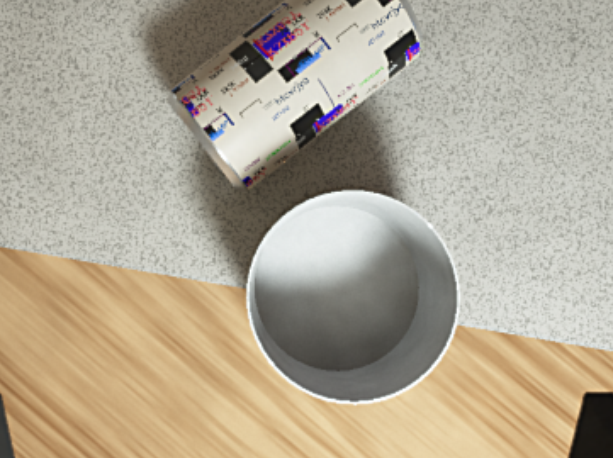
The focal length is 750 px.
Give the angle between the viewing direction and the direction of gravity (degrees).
3°

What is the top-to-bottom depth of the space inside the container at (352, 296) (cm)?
7.9 centimetres

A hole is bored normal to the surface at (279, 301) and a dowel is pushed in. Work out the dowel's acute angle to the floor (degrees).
90°

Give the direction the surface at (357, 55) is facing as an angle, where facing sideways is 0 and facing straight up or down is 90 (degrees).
60°

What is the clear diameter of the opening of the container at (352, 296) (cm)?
9.2 centimetres

